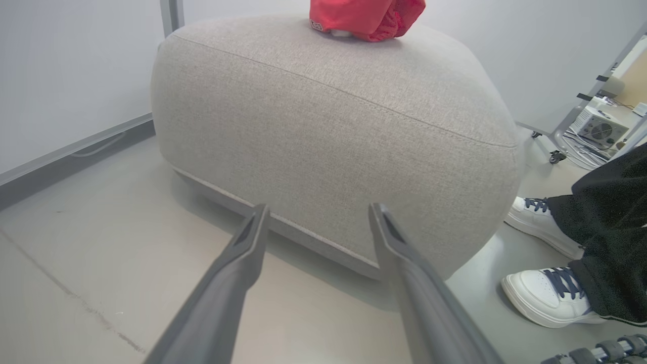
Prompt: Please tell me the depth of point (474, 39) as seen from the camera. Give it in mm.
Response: 1022 millimeters.

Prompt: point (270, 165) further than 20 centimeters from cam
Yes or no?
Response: Yes.

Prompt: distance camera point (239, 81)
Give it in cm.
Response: 30.1 centimeters.

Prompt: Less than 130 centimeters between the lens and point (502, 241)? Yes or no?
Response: Yes.

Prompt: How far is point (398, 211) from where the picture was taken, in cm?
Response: 28.8 centimeters.

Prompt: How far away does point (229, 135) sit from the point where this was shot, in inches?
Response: 13.1 inches.

